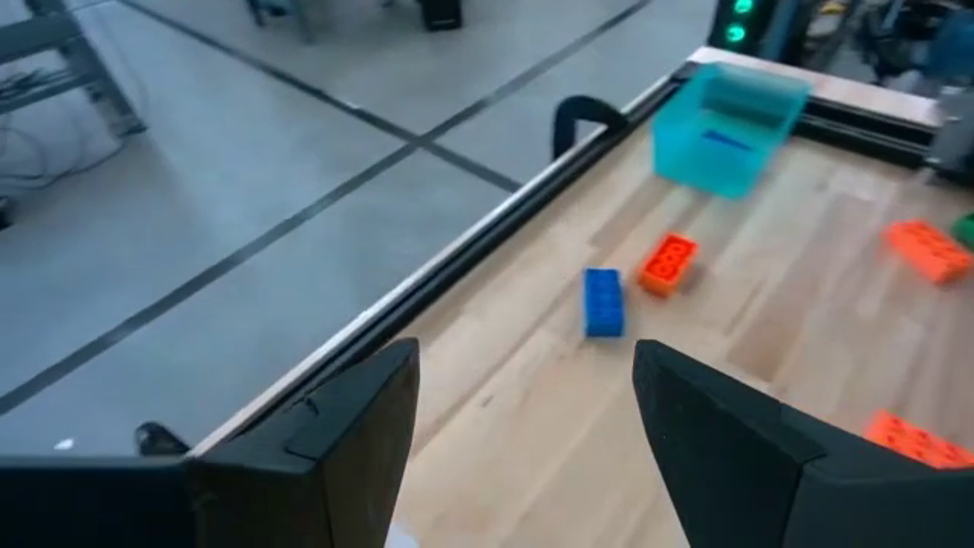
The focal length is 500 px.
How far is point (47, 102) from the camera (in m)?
2.767
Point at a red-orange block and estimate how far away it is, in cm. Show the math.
Pixel: (664, 267)
Endpoints: (651, 254), (684, 274)
Size in pixels = sqrt((684 - 651)^2 + (274 - 254)^2) = 39 px
True size ≈ 3.4 cm
Distance from the camera = focal length * true size / size in pixels = 500 * 3.4 / 39 = 43.6 cm
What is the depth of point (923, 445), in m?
0.326
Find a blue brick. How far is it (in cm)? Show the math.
Pixel: (603, 280)
Endpoints: (585, 302), (623, 302)
Size in pixels = 623 - 585 = 38 px
True size ≈ 3.2 cm
Distance from the camera = focal length * true size / size in pixels = 500 * 3.2 / 38 = 42.1 cm
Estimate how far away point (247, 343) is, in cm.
159.2
